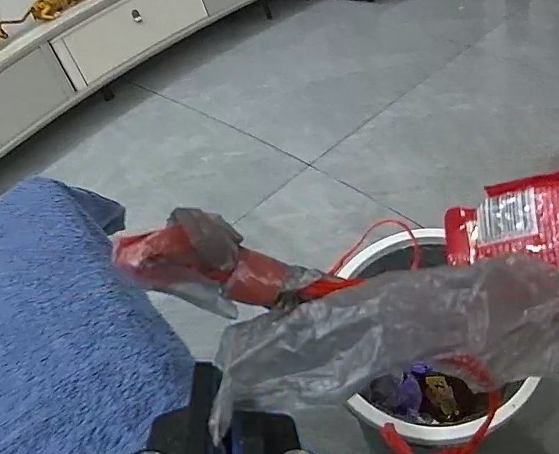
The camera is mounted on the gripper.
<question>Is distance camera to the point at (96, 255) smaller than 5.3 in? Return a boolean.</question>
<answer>false</answer>
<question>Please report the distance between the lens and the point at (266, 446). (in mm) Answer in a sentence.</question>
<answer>The point at (266, 446) appears at a camera distance of 84 mm.</answer>
